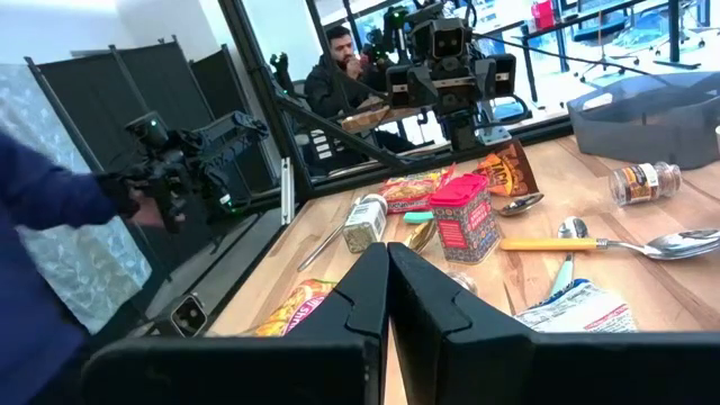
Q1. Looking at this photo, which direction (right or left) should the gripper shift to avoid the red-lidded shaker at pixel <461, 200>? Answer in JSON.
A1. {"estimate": "left"}

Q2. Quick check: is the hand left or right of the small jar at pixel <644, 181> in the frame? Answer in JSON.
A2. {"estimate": "left"}

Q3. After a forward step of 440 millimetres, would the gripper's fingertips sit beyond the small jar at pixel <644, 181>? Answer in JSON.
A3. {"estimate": true}

